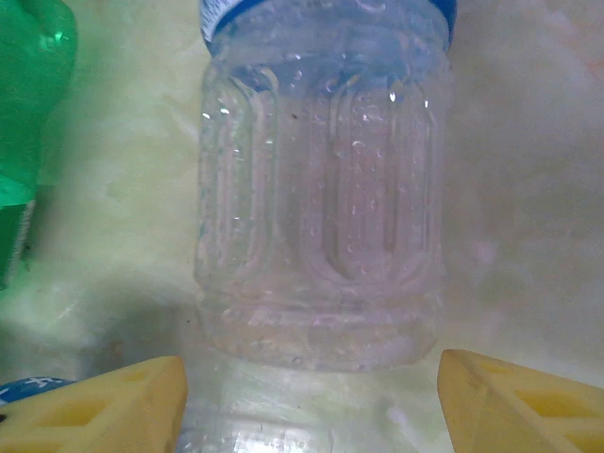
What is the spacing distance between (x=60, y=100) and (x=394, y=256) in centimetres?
14.1

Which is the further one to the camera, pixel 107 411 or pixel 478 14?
pixel 478 14

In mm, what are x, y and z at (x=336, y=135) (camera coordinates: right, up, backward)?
(6, 17, -68)

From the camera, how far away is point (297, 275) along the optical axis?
0.071 meters

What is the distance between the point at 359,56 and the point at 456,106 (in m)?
0.070

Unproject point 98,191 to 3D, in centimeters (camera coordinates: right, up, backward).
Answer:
(-7.8, 1.4, -13.8)

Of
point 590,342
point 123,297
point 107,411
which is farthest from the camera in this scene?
point 123,297

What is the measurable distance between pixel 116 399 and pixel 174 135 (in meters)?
0.094

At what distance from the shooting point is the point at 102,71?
0.451ft

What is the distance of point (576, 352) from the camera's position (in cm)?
11.8

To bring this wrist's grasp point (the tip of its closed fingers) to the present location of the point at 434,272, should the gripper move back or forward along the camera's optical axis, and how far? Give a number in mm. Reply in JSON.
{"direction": "forward", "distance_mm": 30}

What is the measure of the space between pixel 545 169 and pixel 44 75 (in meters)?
0.165

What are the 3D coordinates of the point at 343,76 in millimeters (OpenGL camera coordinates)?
(7, 27, -66)

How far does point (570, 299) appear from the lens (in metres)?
0.118

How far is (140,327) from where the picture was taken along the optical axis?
137mm

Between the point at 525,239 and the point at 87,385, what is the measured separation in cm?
12.8

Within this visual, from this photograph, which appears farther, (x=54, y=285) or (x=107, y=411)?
(x=54, y=285)

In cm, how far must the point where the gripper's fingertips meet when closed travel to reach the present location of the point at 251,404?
5.2

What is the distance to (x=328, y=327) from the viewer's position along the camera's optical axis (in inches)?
2.76

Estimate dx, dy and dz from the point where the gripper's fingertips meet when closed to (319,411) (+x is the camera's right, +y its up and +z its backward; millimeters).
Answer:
(3, -28, -36)

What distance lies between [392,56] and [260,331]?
5.7cm

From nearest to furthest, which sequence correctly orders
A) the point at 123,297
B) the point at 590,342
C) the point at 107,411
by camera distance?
the point at 107,411
the point at 590,342
the point at 123,297

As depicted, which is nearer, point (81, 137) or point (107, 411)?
point (107, 411)

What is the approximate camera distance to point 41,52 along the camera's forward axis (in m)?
0.114

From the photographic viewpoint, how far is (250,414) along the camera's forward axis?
0.132m

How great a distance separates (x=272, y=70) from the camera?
0.227 ft

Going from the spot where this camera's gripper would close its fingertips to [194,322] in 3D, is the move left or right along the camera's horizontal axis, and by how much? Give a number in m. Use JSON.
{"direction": "left", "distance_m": 0.042}
